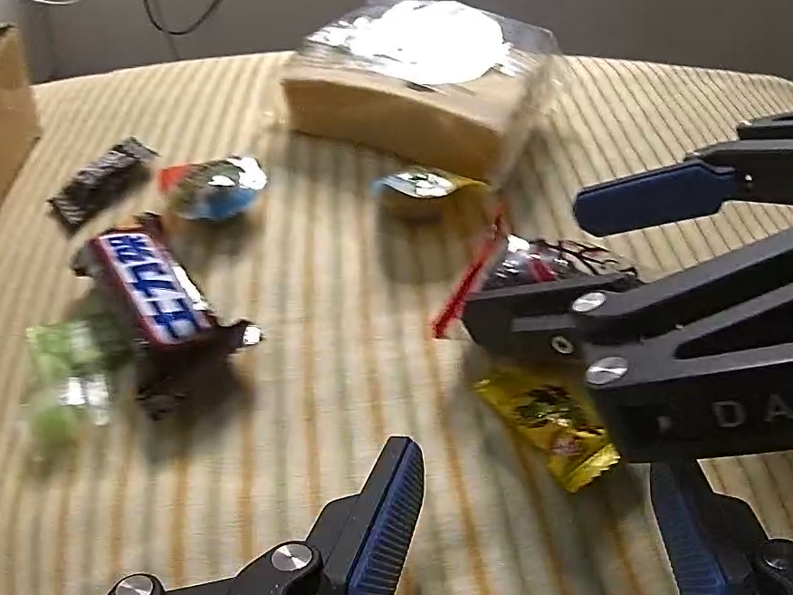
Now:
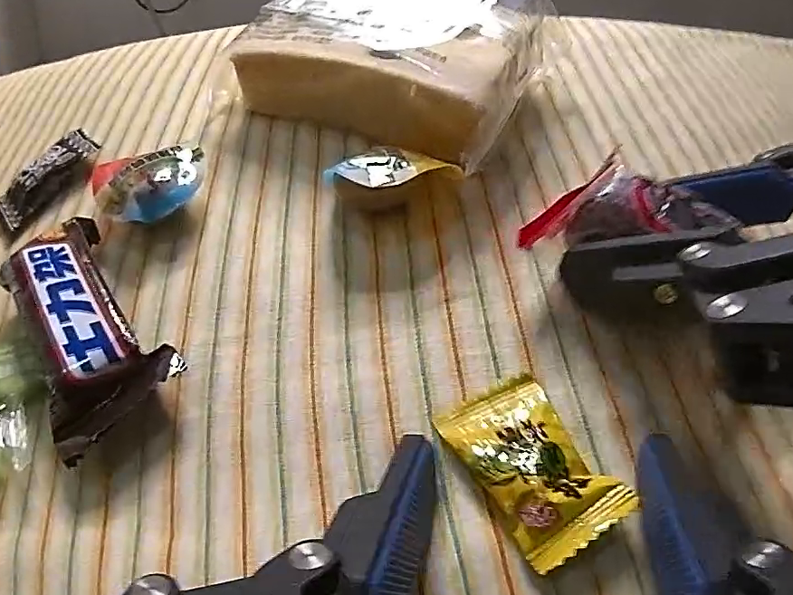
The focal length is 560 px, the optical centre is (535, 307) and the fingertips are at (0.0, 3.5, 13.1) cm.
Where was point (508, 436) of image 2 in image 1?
[536, 395]
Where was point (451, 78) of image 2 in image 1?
[476, 109]
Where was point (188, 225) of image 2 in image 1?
[248, 224]
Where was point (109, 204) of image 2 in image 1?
[177, 202]
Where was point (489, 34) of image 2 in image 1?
[508, 73]
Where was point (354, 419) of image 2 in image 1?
[405, 383]
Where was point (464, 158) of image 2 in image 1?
[489, 177]
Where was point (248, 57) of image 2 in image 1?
[297, 83]
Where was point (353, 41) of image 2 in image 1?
[392, 74]
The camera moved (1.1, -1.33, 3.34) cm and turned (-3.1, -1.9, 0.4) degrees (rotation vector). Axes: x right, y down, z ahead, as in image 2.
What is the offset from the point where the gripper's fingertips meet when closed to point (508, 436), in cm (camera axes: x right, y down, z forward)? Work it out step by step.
Same point in image 1: (536, 395)
Lens distortion: small
Corrected for the turn = (536, 395) rotated by (3.1, 1.9, -0.4) degrees = (555, 364)
Disparity in y = 364 - 436 = -72 px
Pixels from centre = 364 - 307 = 57 px
Depth = (focal length * move down - pixels from centre * move ahead) / disparity = (560 * (-1.33) - 57 * 3.34) / (-72) = (-744.8 - 190.38) / (-72) = -935.18 / (-72) = 13.0 cm
Right of the camera = (x - centre x) * depth / focal length = (508 - 535) * 13.0 / 560 = -0.6 cm
Down from the camera = (y - centre y) * depth / focal length = (436 - 307) * 13.0 / 560 = 3.0 cm
From the fingertips = (right, down, depth) - fingertips = (-0.6, 3.0, 13.0) - (0.0, 3.5, 13.1) = (-0.6, -0.5, -0.1) cm
Between the fingers? yes
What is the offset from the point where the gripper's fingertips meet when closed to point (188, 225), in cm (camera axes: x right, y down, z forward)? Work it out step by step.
Same point in image 1: (248, 224)
Lens distortion: too large to triangulate
Depth ≈ 15.1 cm
Right of the camera ≈ -11.0 cm
Down from the camera ≈ -2.6 cm
From the fingertips = (right, down, depth) - fingertips = (-11.0, -2.6, 15.1) - (0.0, 3.5, 13.1) = (-11.0, -6.1, 2.0) cm
Between the fingers? no
